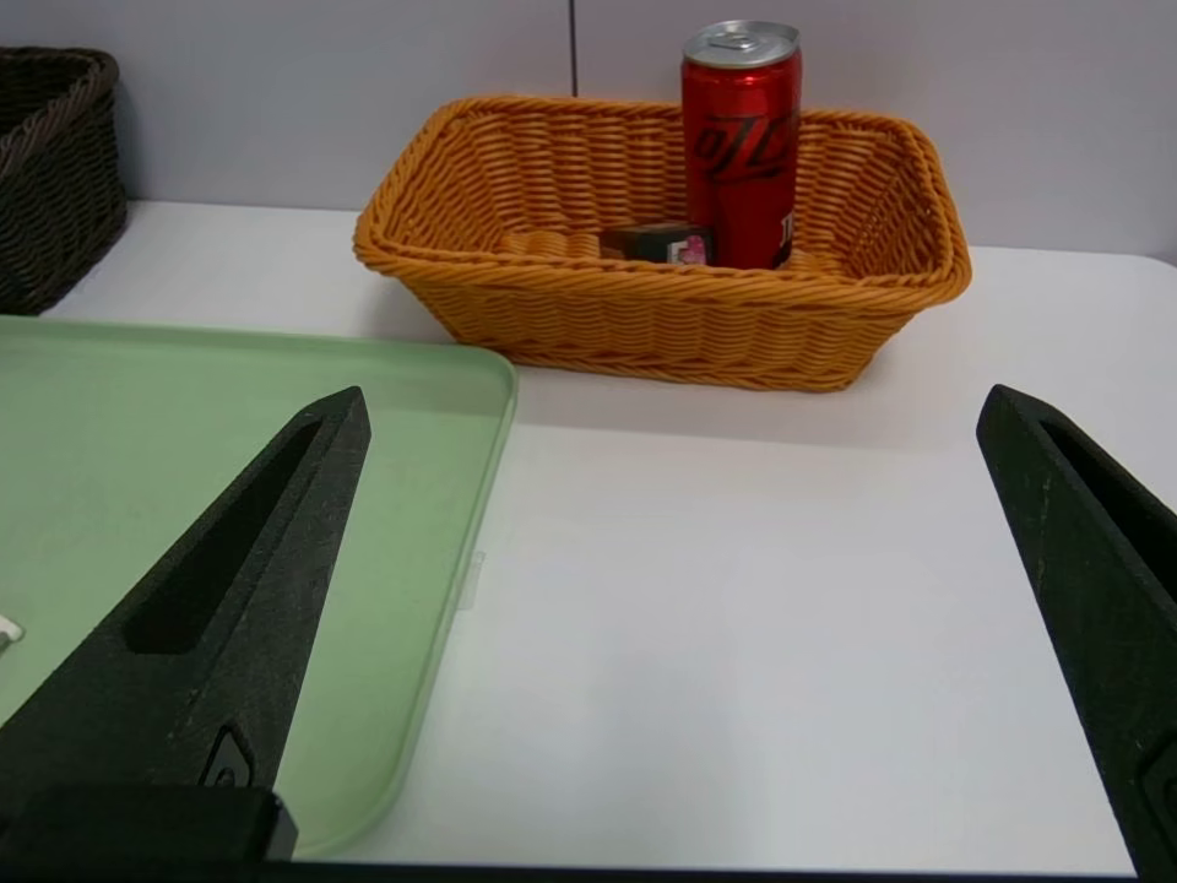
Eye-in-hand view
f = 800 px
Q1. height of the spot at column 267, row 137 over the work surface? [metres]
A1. 0.055m

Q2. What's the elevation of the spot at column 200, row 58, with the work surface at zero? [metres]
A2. 0.108m

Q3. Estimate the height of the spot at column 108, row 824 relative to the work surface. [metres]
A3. 0.219m

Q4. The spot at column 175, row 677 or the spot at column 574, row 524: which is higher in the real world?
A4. the spot at column 175, row 677

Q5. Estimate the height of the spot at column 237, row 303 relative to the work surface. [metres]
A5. 0.000m

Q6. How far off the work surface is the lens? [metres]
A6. 0.278m

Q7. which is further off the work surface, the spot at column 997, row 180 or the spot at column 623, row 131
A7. the spot at column 623, row 131

